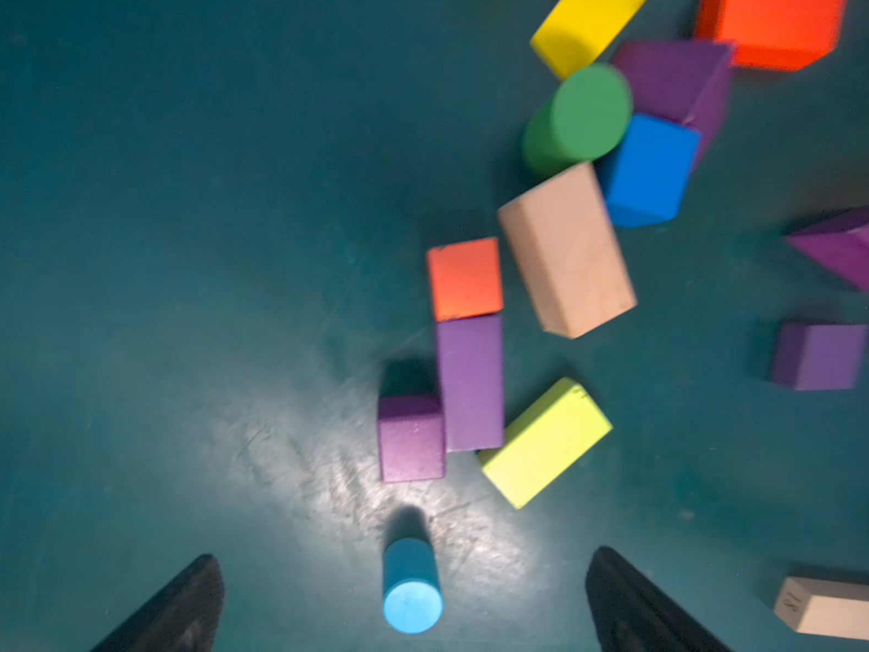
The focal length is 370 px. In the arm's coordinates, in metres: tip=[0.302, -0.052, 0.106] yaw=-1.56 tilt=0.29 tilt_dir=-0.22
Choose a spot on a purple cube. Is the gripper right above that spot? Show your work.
Purple cube: pixel (410, 438)
Spot straight below the gripper: (391, 443)
Offset right in the picture ≈ 0.008 m
Offset up in the picture ≈ 0.001 m
Picture right, in the arm's axes = (cos(yaw), sin(yaw)) = (cos(-1.56), sin(-1.56)) = (0.011, -1.000)
Picture up, in the arm's axes = (-sin(yaw), cos(yaw)) = (1.000, 0.011)
Move = offset right × picture right + offset up × picture up = 0.008 × (0.011, -1.000) + 0.001 × (1.000, 0.011) = (0.001, -0.008) m
Target = tip + move = (0.302, -0.052) + (0.001, -0.008) = (0.303, -0.060) m
Distance to move = √(0.001² + (-0.008)²) = 0.008 m
Lined up (within 0.02 m)? 0.008 < 0.02, so yes
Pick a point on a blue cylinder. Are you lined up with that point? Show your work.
Blue cylinder: pixel (409, 586)
Spot straight below the gripper: (391, 443)
Offset right in the picture ≈ 0.008 m
Offset up in the picture ≈ -0.068 m
Picture right, in the arm's axes = (cos(yaw), sin(yaw)) = (cos(-1.56), sin(-1.56)) = (0.011, -1.000)
Picture up, in the arm's axes = (-sin(yaw), cos(yaw)) = (1.000, 0.011)
Move = offset right × picture right + offset up × picture up = 0.008 × (0.011, -1.000) + (-0.068) × (1.000, 0.011) = (-0.068, -0.009) m
Target = tip + move = (0.302, -0.052) + (-0.068, -0.009) = (0.234, -0.061) m
Distance to move = √((-0.068)² + (-0.009)²) = 0.069 m
Lined up (within 0.02 m)? 0.069 ≥ 0.02, so no
